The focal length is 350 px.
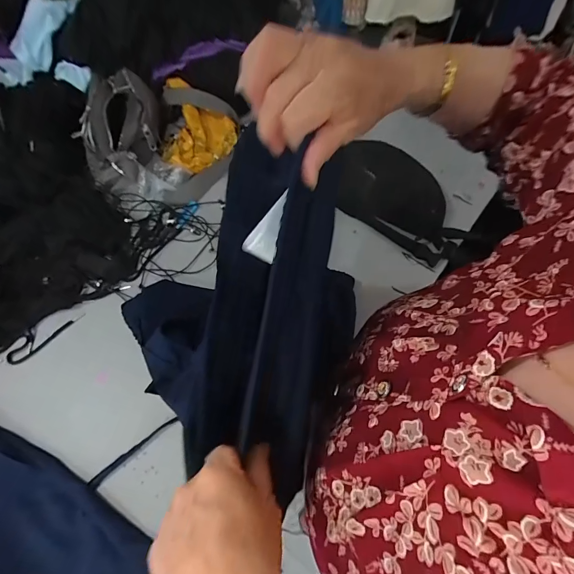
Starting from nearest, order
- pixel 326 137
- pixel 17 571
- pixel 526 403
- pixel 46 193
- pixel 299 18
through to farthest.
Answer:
1. pixel 526 403
2. pixel 326 137
3. pixel 17 571
4. pixel 46 193
5. pixel 299 18

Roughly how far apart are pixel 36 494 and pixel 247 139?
53.3 cm

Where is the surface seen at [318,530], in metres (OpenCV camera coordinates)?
(0.023, 0.182, 0.263)

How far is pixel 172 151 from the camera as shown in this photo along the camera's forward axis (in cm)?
69.6

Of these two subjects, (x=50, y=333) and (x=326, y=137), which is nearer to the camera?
(x=326, y=137)

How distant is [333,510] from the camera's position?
0.252 metres

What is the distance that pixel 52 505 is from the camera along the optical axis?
0.466 m

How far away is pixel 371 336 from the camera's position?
0.321 metres

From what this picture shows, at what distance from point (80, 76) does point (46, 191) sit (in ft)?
1.138

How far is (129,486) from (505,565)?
0.476 m

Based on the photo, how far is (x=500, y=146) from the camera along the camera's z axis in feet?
1.143

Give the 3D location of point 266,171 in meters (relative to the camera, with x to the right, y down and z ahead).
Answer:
(-0.017, -0.098, 0.301)

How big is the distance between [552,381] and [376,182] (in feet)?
1.696

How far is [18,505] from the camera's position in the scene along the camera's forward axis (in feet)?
1.519

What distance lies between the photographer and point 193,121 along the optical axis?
751mm

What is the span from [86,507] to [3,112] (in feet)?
2.335

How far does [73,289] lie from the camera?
0.617 m

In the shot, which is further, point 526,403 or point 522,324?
point 522,324

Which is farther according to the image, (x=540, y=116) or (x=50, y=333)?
(x=50, y=333)

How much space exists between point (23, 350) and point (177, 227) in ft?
1.080

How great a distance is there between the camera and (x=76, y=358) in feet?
1.835

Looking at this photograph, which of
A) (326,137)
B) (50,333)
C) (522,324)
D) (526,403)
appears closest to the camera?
(526,403)

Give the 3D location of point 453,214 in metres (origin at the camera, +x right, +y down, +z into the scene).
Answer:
(0.329, -0.142, 0.696)
